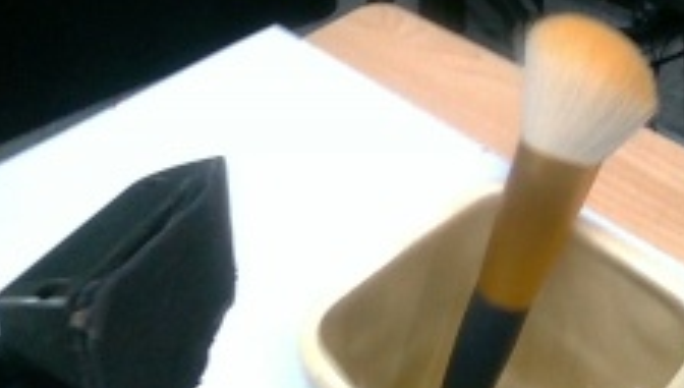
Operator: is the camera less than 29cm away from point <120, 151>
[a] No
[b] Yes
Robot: a
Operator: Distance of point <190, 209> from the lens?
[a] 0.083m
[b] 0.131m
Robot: a
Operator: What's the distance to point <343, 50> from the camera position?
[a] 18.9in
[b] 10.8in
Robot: a
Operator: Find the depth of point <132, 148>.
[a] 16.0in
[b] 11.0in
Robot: a
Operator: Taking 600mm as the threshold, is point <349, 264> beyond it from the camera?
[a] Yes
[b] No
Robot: b
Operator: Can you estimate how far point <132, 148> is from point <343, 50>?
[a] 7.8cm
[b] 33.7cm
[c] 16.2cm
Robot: c
